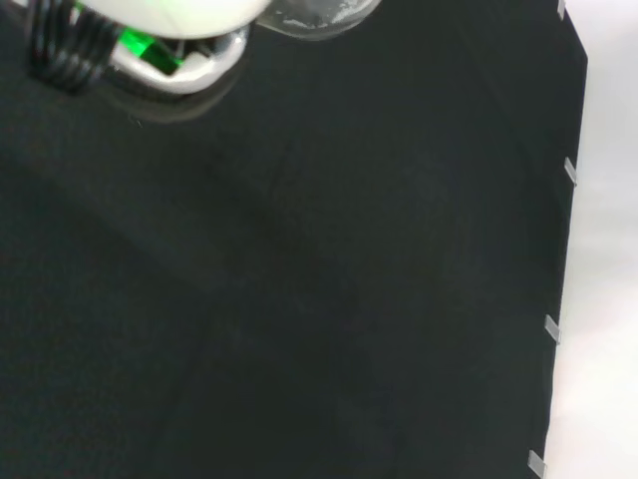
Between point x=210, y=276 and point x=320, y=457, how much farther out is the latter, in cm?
Looks like 5.6 centimetres.

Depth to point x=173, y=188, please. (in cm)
It's about 35.5 centimetres away.

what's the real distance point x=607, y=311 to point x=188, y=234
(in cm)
roughly 59.2 centimetres

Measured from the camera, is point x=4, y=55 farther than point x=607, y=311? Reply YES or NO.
NO.

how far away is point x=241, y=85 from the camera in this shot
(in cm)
Maybe 40.5 centimetres.

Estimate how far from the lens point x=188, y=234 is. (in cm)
Somewhere near 35.9 centimetres.

